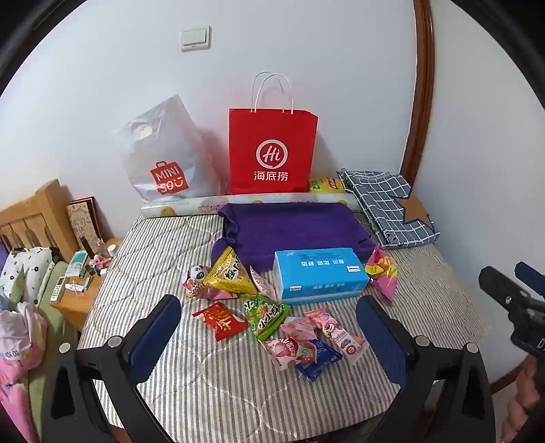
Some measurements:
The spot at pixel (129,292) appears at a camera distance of thirty-four centimetres.
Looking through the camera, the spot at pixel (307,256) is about thirty-six centimetres away.
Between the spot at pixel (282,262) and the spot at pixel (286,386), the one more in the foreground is the spot at pixel (286,386).
